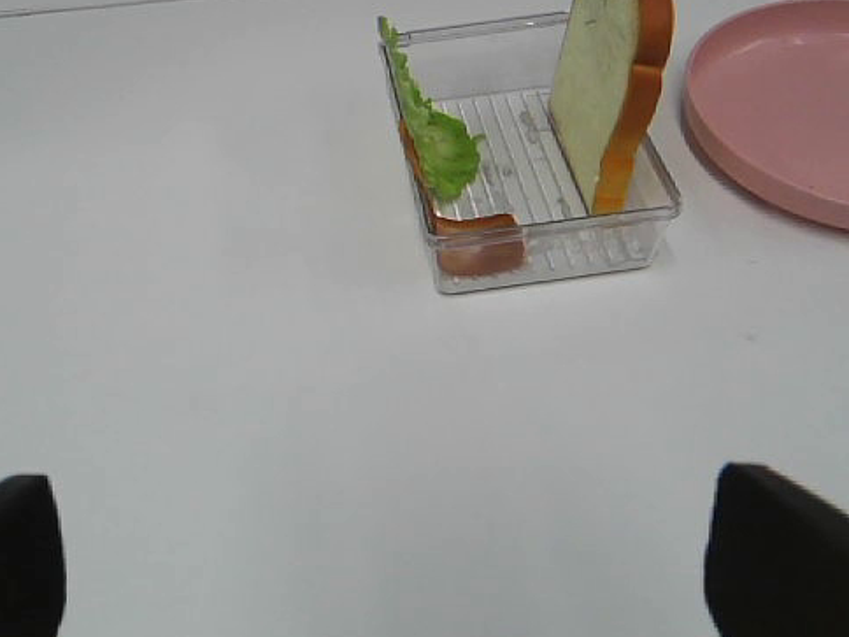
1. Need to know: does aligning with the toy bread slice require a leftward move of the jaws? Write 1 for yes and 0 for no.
0
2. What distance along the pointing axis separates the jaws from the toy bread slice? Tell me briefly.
Looks like 376 millimetres.
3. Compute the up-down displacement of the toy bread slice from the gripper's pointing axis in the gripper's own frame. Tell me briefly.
Moving 13 millimetres up aligns it.
